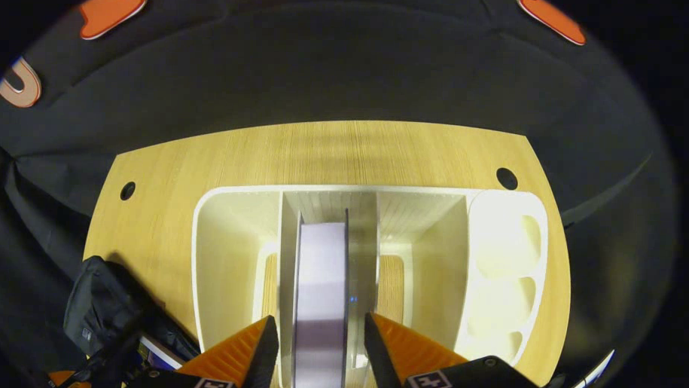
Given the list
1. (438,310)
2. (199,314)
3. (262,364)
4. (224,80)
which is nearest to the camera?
(262,364)

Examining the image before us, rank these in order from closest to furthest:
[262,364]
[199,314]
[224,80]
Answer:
[262,364] < [199,314] < [224,80]

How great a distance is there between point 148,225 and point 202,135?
242 mm

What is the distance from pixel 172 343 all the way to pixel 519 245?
1.621 feet

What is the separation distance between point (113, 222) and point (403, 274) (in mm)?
611

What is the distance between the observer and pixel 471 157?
40.3 centimetres

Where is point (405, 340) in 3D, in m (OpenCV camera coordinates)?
(0.035, 0.084, 0.103)

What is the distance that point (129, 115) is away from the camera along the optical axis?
0.290 m

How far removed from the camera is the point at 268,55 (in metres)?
0.251

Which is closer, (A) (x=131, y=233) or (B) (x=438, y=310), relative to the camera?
(B) (x=438, y=310)

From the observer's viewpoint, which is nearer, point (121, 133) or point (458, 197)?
point (458, 197)

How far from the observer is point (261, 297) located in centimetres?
30.3

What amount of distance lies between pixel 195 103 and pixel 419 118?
398 mm

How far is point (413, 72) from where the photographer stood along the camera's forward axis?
0.954 feet

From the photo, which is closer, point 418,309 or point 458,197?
point 458,197

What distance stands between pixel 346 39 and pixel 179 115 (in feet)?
1.086

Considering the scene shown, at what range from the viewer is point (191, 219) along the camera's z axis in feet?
1.179

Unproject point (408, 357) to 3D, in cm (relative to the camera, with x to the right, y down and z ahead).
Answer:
(3.3, 8.3, 8.5)

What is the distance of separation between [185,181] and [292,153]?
22.0 centimetres

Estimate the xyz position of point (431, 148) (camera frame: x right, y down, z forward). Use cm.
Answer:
(15.6, -9.6, 41.2)

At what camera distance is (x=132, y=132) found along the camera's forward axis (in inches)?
13.22

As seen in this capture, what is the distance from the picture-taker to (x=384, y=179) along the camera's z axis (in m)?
0.381

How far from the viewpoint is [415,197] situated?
19.9cm
